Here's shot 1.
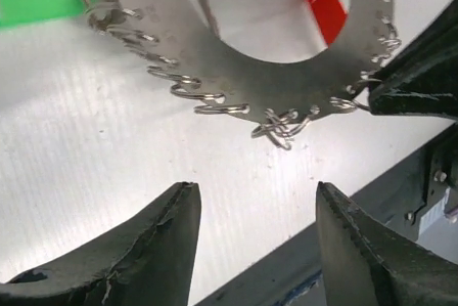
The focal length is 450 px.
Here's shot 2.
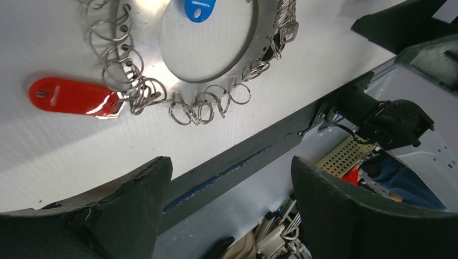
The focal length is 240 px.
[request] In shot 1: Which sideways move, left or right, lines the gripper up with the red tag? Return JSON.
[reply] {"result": "right"}
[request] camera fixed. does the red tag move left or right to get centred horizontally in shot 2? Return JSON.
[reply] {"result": "right"}
